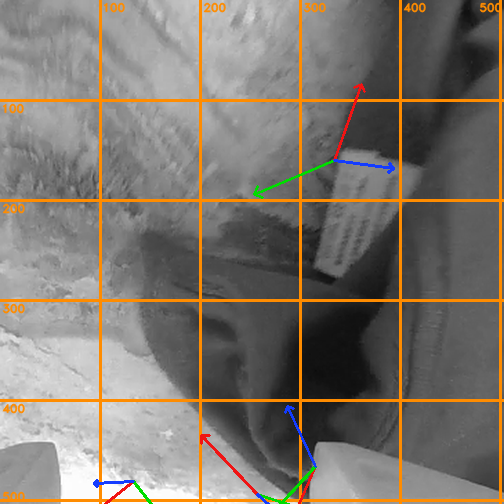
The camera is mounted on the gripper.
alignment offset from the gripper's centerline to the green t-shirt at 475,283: Right 0.069 m; up 0.014 m.
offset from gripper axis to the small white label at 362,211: Right 0.045 m; up 0.026 m.
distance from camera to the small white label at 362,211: 0.137 m.
